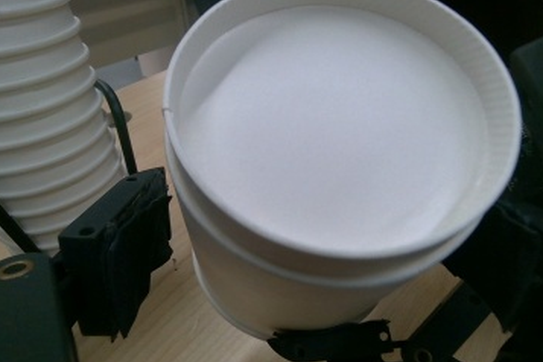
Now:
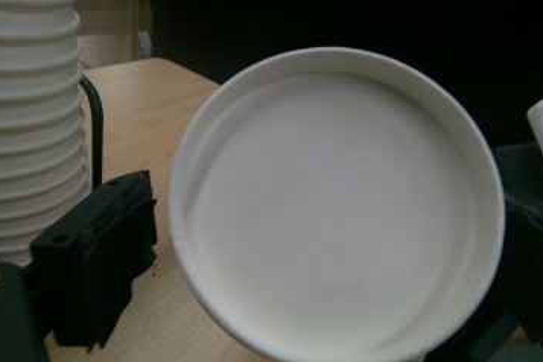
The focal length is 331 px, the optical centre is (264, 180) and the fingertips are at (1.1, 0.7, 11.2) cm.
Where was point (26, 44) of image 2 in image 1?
[25, 56]
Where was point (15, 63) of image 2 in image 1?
[19, 76]
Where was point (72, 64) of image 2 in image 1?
[80, 68]
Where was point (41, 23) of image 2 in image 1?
[36, 32]
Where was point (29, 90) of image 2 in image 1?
[40, 102]
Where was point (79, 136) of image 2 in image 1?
[108, 139]
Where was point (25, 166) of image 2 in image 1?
[56, 178]
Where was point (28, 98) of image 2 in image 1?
[40, 110]
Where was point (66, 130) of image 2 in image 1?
[91, 135]
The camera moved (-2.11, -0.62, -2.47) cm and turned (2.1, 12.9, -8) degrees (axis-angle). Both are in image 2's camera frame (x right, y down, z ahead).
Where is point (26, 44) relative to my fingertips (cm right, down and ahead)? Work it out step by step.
In image 1: (25, 56)
Lens distortion: small
With the camera's turn undone = (25, 56) rotated by (-2.1, -12.9, 8) degrees = (-82, 0)
Disparity in x = -82 - 26 = -108 px
Pixels from centre = -82 - 264 = -346 px
Depth = (focal length * move right - pixels from centre * move ahead) / disparity = (331 * (-2.11) - (-346) * (-2.47)) / (-108) = (-698.41 - 854.62) / (-108) = -1553.03 / (-108) = 14.4 cm
Right of the camera ~ -10.5 cm
Down from the camera ~ -6.0 cm
From the fingertips = (right, down, depth) - fingertips = (-10.5, -6.0, 14.4) - (1.1, 0.7, 11.2) = (-11.6, -6.7, 3.2) cm
If I closed now, would that point be between the fingertips? no
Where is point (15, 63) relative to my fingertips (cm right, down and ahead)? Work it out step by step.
In image 1: (19, 76)
Lens distortion: small
With the camera's turn undone = (19, 76) rotated by (-2.1, -12.9, 8) degrees = (-95, 22)
Disparity in x = -95 - 15 = -110 px
Pixels from centre = -95 - 264 = -359 px
Depth = (focal length * move right - pixels from centre * move ahead) / disparity = (331 * (-2.11) - (-359) * (-2.47)) / (-110) = (-698.41 - 886.73) / (-110) = -1585.14 / (-110) = 14.4 cm
Right of the camera ~ -11.0 cm
Down from the camera ~ -5.2 cm
From the fingertips = (right, down, depth) - fingertips = (-11.0, -5.2, 14.4) - (1.1, 0.7, 11.2) = (-12.1, -5.9, 3.2) cm
If I closed now, would that point be between the fingertips? no
